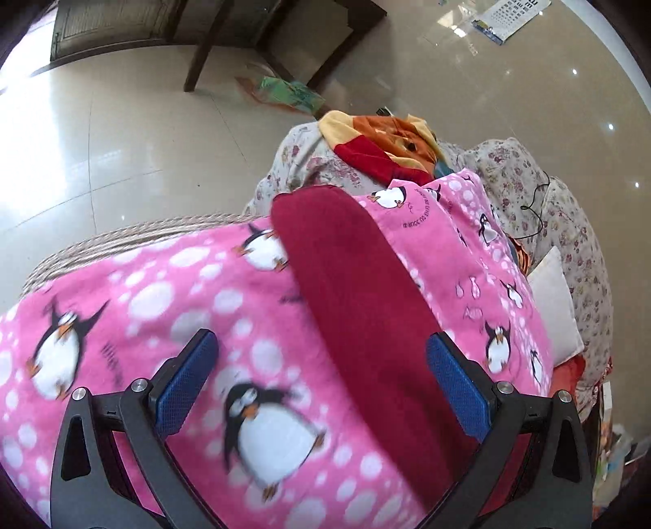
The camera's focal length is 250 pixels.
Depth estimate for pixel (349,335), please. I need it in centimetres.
13.1
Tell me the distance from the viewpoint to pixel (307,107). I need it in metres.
1.289
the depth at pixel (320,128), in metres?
0.333
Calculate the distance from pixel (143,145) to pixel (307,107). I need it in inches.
38.8
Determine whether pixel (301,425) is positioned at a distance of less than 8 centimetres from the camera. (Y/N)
N
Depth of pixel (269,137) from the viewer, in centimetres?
103.3
